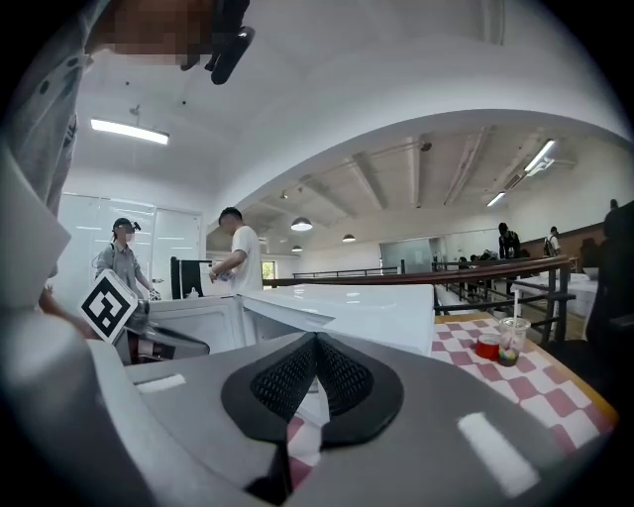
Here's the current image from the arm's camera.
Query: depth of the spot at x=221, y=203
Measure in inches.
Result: 96
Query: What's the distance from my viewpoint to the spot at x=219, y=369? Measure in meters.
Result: 0.05
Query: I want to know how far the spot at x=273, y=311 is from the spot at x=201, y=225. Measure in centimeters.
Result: 337
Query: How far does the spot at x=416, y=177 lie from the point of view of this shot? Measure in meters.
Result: 3.18
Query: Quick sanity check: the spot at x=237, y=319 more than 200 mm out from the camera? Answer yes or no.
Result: Yes.
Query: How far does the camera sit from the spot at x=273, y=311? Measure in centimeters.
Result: 26
